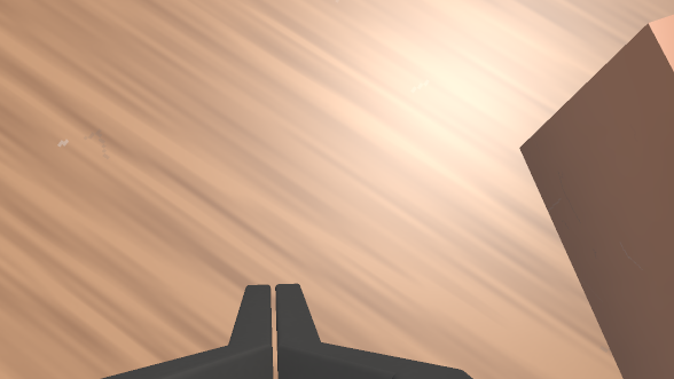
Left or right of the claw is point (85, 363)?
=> left
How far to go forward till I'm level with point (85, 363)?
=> That'd be 0.010 m.
